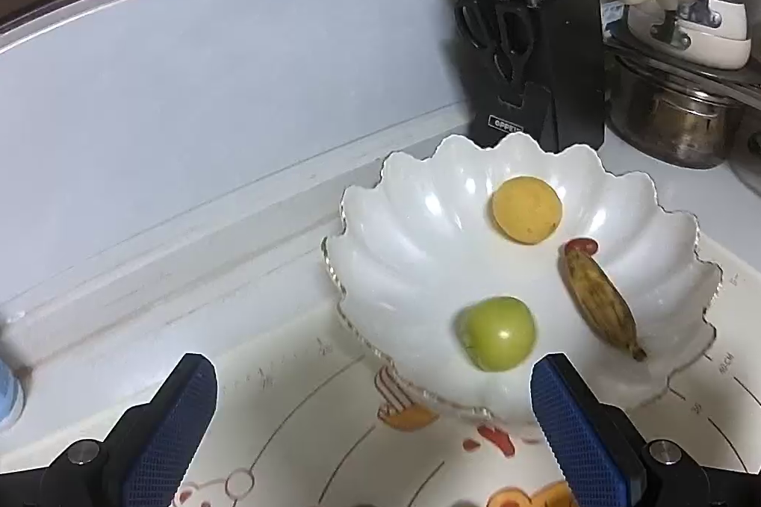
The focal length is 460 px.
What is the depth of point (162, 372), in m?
0.317
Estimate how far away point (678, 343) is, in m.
0.249
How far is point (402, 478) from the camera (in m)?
0.248
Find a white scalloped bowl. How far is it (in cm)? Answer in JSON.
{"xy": [402, 244], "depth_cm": 37.7}
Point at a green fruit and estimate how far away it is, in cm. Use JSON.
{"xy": [497, 334], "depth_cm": 28.5}
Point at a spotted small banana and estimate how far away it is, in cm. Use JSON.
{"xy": [600, 302], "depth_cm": 29.9}
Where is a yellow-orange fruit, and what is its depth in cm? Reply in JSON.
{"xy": [526, 208], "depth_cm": 35.8}
